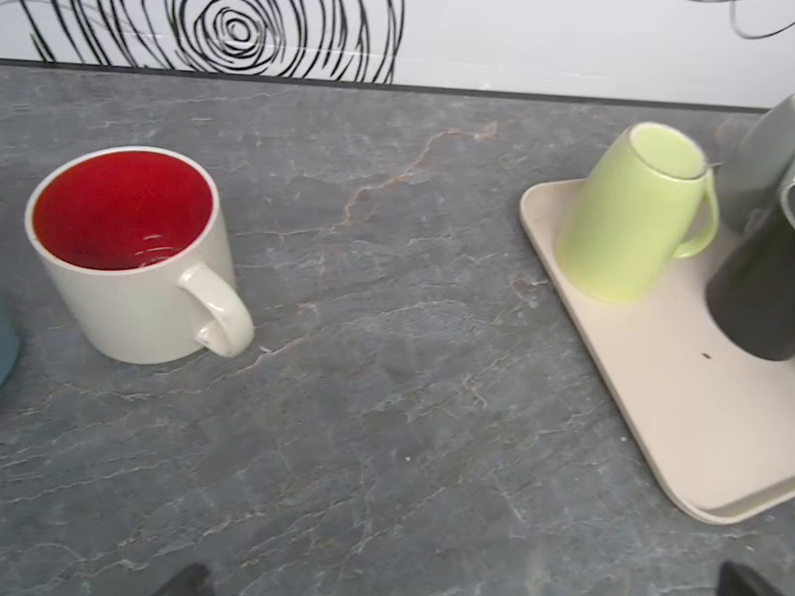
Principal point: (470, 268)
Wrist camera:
Query: If the gripper's fingertips are the origin and the axes are the camera's (x right, y down, z forward), what are the white handle's coordinates in mm?
Result: (-123, -25, 177)
Query: What move, in mm along the camera axes (x right, y down, z forward), would bring the gripper's fingertips exactly to the light green mug?
Result: (112, -104, 244)
